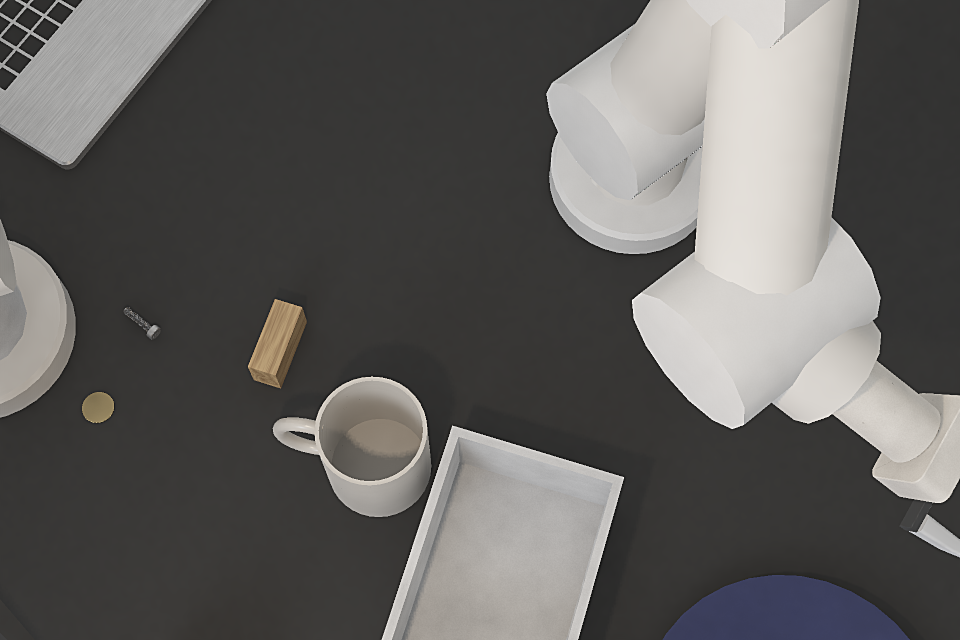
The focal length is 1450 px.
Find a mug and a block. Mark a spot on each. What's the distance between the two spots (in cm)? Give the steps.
Mug: at (368, 445), depth ≈ 112.3 cm
Block: at (277, 343), depth ≈ 112.1 cm
Difference across the image ≈ 10.5 cm
Depth difference = 112.3 - 112.1 = 0.2 cm
Distance = √(difference across the image² + depth difference²) = √(10.5² + 0.2²) = 10.5 cm
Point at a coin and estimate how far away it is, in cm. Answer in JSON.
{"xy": [98, 407], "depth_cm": 113.5}
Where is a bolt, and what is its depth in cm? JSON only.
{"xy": [143, 323], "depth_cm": 115.3}
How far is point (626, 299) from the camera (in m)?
1.169
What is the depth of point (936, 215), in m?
1.196
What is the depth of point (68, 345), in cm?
113.9
